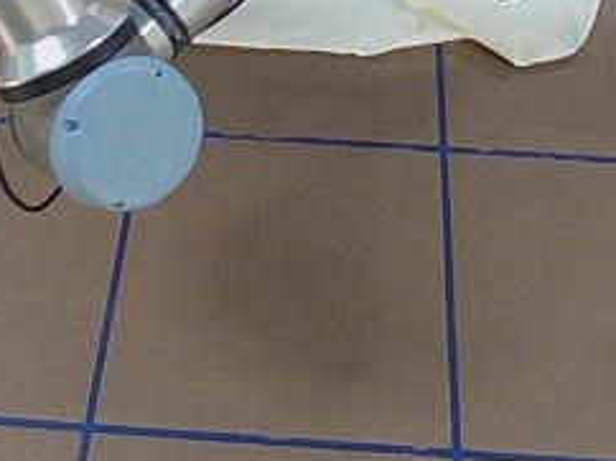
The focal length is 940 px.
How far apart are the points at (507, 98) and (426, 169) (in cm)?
17.3
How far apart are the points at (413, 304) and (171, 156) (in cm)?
51.3
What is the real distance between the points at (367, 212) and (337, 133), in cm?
12.9
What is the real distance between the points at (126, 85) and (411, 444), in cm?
56.5
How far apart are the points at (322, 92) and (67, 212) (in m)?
0.381
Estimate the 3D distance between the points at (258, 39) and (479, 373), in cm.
55.9
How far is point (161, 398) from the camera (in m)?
1.042
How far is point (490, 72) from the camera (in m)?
1.315
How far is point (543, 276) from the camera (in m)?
1.130
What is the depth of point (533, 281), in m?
1.126
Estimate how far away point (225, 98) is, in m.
1.288
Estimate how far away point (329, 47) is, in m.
1.337
